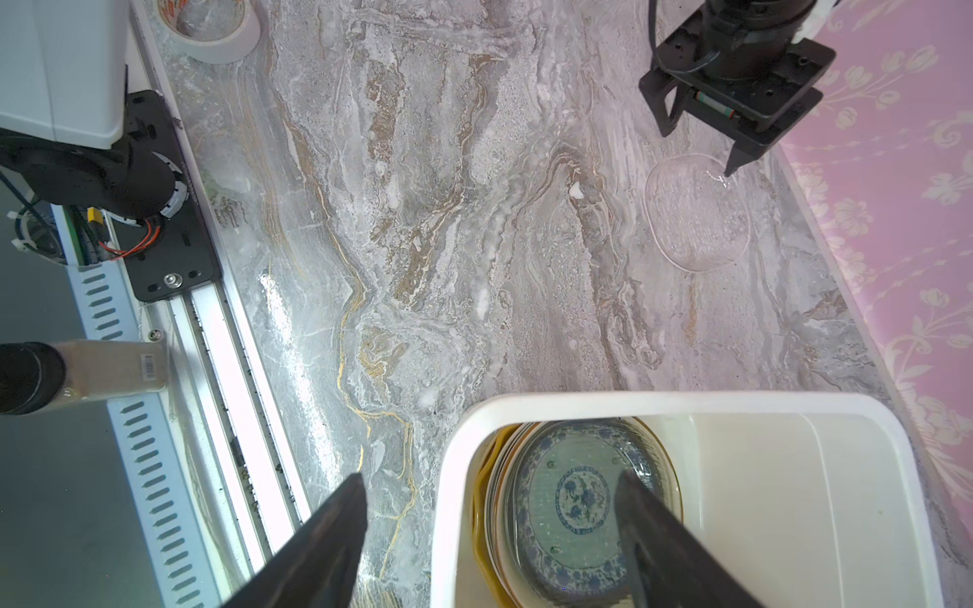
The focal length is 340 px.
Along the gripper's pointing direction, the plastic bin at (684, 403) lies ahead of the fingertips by 0.102m.
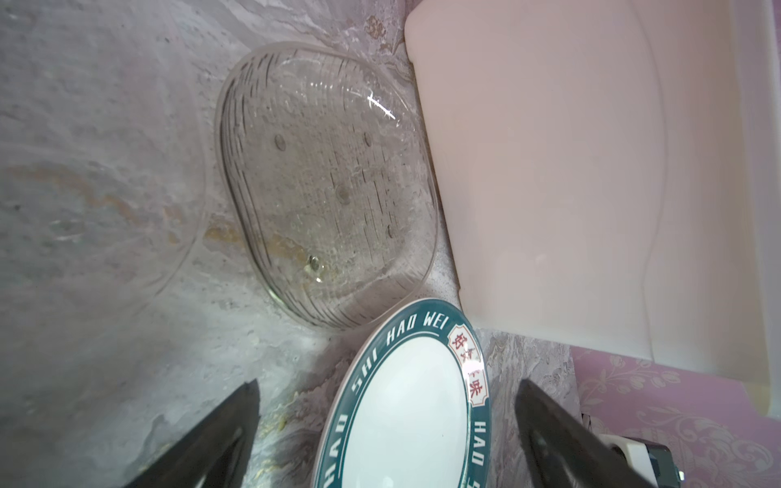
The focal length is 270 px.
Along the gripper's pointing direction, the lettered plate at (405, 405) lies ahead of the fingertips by 0.058m.
